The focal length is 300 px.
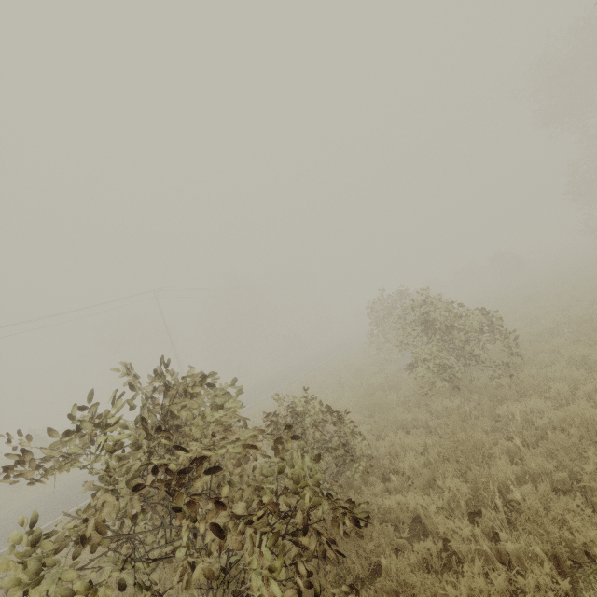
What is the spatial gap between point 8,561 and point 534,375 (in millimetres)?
8859

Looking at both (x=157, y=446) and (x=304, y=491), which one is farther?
(x=157, y=446)

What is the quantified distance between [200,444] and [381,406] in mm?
7274

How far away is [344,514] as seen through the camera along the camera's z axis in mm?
3656

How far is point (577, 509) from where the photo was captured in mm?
3479

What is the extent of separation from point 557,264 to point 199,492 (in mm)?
34253

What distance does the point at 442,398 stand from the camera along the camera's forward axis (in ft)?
25.5

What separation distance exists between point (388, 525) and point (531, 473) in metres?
2.29

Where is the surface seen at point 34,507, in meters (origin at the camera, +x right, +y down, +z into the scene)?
(-11.13, 8.81, 12.56)

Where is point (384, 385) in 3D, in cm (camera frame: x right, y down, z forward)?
(328, 331, 1134)

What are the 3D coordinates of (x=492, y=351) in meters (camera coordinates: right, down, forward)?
(7.01, 1.90, 10.76)

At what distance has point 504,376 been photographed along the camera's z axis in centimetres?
759

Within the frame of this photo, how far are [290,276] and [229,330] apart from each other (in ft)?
62.7

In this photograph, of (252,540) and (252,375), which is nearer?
(252,540)

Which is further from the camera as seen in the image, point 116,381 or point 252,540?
point 116,381

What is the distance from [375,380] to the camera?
37.6 feet

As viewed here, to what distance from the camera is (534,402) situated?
5.73m

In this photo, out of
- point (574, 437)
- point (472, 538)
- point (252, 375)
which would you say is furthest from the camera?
point (252, 375)

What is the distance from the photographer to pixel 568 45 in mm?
21875

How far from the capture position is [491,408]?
660cm

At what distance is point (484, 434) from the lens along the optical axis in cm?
573

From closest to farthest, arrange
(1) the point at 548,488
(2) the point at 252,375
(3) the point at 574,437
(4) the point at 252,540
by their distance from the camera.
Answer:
1. (4) the point at 252,540
2. (1) the point at 548,488
3. (3) the point at 574,437
4. (2) the point at 252,375
